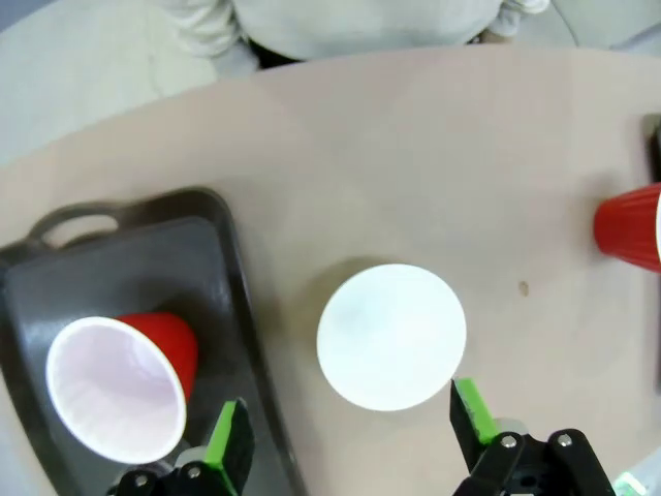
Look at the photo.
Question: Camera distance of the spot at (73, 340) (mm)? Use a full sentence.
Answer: The depth at the spot at (73, 340) is 192 millimetres.

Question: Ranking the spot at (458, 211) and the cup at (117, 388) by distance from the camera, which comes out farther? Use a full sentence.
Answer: In terms of distance to the camera, between the spot at (458, 211) and the cup at (117, 388) the larger belongs to the spot at (458, 211).

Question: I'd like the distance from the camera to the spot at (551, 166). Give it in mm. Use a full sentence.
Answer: The camera is separated from the spot at (551, 166) by 323 millimetres.

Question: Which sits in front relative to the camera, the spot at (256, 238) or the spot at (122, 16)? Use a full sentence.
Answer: Of the spot at (256, 238) and the spot at (122, 16), the camera is closer to the spot at (256, 238).

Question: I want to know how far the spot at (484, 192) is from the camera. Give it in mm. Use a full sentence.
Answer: From where the picture was taken, the spot at (484, 192) is about 319 millimetres away.

